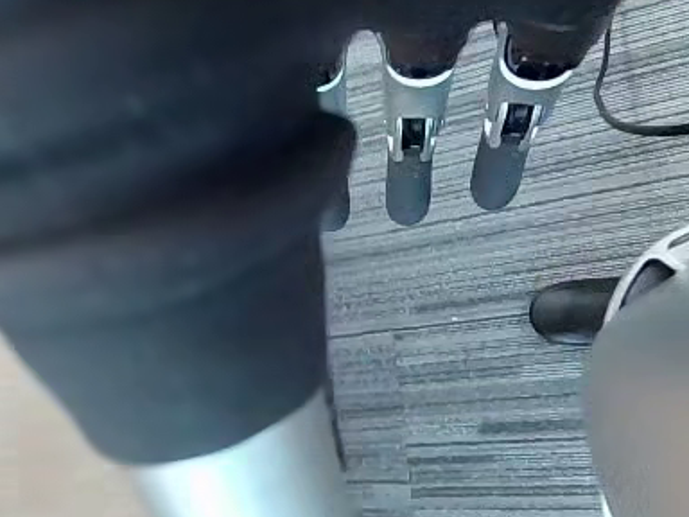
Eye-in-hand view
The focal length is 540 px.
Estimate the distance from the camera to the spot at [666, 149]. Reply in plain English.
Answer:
58 centimeters or so.
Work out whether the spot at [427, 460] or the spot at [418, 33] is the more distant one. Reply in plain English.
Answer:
My answer is the spot at [427, 460].
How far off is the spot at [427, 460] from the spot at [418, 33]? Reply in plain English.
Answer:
Estimated: 61 centimeters.
